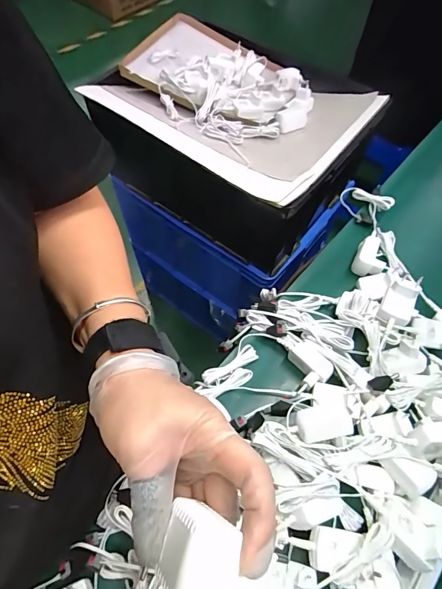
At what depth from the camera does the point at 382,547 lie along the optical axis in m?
0.35

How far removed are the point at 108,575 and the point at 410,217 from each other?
75.1cm

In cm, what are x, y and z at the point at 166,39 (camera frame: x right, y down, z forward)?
(-13.0, -60.8, 87.1)

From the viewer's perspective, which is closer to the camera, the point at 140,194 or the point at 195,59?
the point at 195,59

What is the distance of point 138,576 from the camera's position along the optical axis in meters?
0.37

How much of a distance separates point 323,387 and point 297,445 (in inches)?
3.88

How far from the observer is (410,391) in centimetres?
45.1

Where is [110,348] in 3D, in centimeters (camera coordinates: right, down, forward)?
(-7.5, 3.7, 24.6)

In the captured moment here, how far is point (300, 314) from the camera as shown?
0.54 m

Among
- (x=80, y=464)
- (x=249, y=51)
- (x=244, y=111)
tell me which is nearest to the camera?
(x=80, y=464)

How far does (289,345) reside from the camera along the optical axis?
0.51 m

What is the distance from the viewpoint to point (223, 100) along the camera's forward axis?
76.7cm

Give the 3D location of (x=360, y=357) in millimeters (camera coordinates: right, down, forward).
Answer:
(199, 90, 520)

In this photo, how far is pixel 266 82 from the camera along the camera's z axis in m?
0.83

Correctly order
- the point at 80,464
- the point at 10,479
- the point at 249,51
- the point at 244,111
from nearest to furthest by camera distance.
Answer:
1. the point at 10,479
2. the point at 80,464
3. the point at 244,111
4. the point at 249,51

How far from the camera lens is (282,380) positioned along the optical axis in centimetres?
53.3

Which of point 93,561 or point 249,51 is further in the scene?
point 249,51

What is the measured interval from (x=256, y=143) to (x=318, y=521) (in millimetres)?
653

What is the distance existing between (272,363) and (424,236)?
42.0cm

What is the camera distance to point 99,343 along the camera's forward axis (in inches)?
9.84

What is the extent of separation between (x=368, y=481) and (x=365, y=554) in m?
0.07

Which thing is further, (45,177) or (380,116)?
(380,116)

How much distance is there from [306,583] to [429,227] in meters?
0.64
